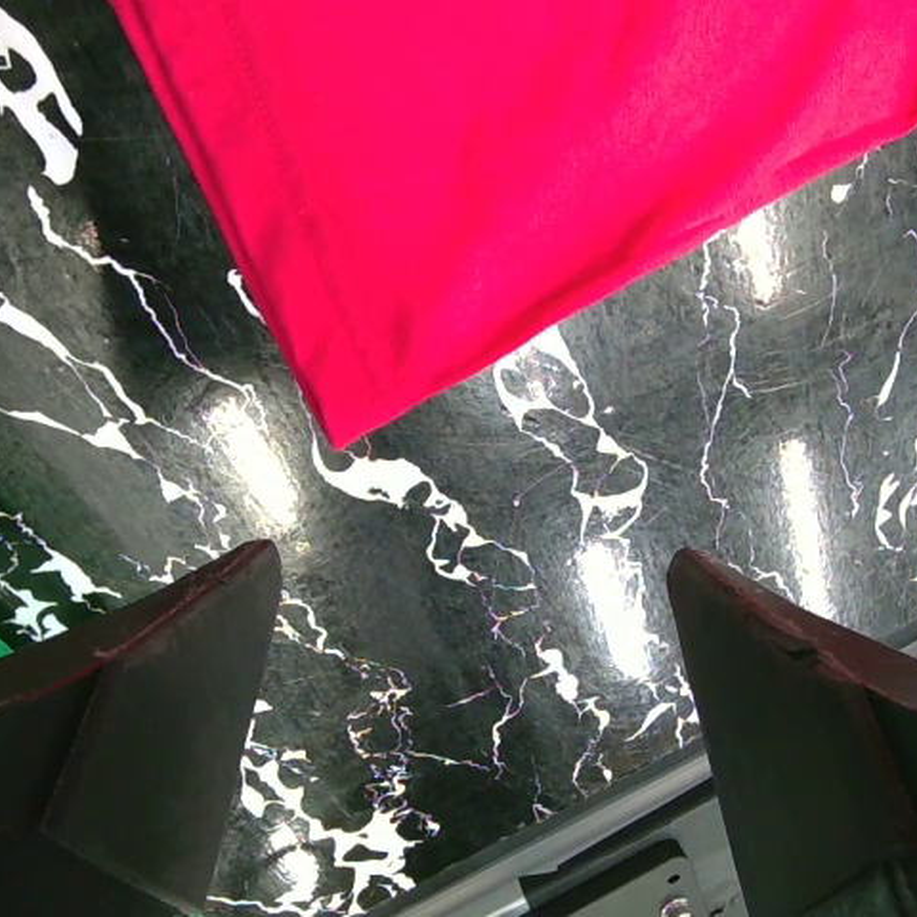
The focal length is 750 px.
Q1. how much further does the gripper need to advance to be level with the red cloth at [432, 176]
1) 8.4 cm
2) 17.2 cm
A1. 1

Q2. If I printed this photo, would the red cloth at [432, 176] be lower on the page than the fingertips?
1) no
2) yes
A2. 1

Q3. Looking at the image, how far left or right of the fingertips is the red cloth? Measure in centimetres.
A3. Left: 1.1 cm

